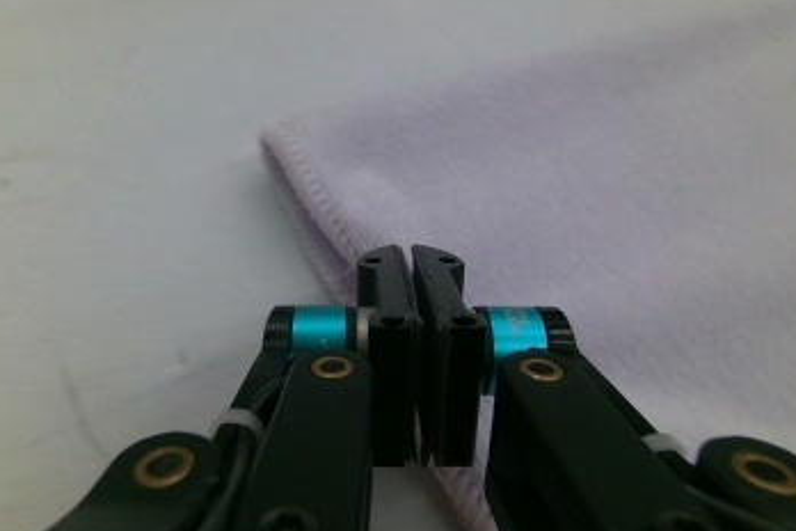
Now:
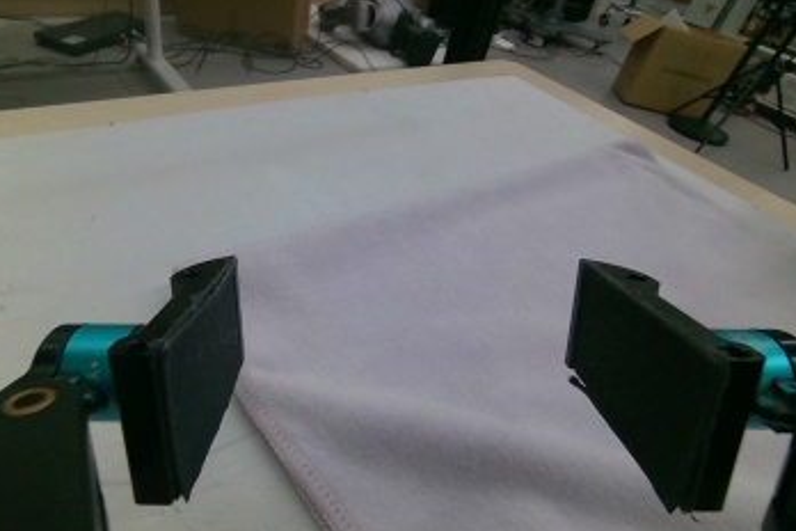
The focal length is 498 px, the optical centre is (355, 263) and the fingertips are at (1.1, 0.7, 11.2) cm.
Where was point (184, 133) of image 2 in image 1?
out of view
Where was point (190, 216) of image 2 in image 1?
[281, 51]
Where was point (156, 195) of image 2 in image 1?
[230, 19]
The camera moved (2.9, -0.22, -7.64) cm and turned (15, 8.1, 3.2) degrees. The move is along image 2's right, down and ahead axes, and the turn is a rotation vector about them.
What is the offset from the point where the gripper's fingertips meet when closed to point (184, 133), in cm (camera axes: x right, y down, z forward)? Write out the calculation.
In image 1: out of view, so can't triangulate
Estimated depth ≈ 31.4 cm
Right of the camera = (x - centre x) * depth / focal length = (184 - 355) * 31.4 / 498 = -10.8 cm
Down from the camera = (y - centre y) * depth / focal length = (133 - 263) * 31.4 / 498 = -8.2 cm
From the fingertips = (right, down, depth) - fingertips = (-10.8, -8.2, 31.4) - (1.1, 0.7, 11.2) = (-11.9, -8.9, 20.2) cm
Between the fingers? no
